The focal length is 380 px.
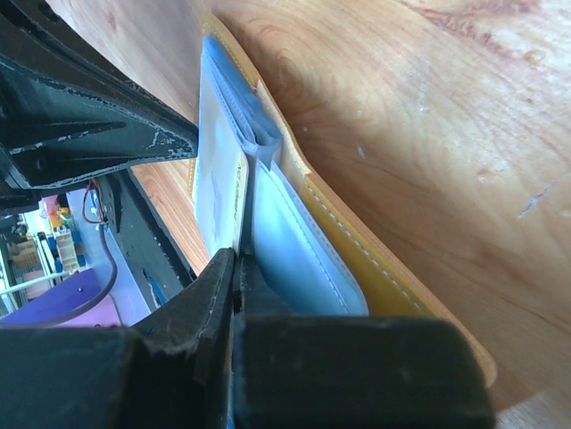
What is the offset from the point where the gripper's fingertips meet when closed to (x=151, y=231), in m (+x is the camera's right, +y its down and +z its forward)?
(-0.099, -0.002, 0.181)

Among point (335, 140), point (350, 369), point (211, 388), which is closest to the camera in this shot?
point (350, 369)

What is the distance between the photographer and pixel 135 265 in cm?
40.2

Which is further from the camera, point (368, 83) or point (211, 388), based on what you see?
point (368, 83)

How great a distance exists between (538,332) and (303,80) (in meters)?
0.093

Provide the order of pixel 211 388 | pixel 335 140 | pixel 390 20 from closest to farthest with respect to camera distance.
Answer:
pixel 211 388
pixel 390 20
pixel 335 140

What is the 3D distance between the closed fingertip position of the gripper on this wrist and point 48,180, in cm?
10.0

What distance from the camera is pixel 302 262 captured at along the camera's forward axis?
0.359ft

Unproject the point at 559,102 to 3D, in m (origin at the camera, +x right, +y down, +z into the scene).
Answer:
(0.050, -0.021, 0.075)

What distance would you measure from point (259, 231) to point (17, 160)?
4.53 inches

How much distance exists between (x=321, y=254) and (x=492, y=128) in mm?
48

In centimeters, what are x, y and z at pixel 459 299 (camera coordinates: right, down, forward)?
(4.5, 2.2, 10.3)

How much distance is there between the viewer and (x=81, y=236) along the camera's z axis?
30.20 inches

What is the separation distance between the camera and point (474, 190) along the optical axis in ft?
0.303

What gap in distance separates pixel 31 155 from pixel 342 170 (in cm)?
14.0

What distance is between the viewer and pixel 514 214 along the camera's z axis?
0.087 metres

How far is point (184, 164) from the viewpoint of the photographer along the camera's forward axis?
0.743 ft

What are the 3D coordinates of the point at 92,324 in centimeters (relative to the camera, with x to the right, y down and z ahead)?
(-31.6, 18.1, 59.9)

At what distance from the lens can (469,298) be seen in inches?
3.97

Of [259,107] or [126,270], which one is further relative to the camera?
[126,270]

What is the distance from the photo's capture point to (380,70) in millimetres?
102

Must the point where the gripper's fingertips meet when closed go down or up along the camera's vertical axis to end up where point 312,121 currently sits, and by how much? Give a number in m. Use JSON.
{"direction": "up", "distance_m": 0.048}

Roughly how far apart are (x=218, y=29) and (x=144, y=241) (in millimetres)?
251

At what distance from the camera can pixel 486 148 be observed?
87 mm

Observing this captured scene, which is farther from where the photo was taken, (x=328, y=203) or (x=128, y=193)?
(x=128, y=193)

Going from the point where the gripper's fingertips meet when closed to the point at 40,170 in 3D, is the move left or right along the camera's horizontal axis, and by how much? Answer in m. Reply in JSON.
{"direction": "left", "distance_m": 0.095}
